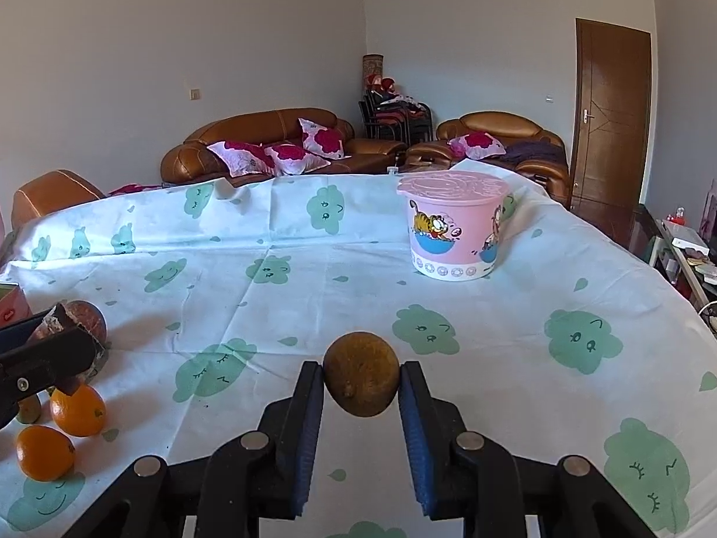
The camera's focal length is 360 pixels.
Does the round brown fruit seen at (361,365) measure over 6cm across?
A: Yes B: No
B: No
For the large orange seen at (79,413), the stationary target, which direction must the round brown fruit seen at (361,365) be moved horizontally in the image?
A: left B: right
A: left
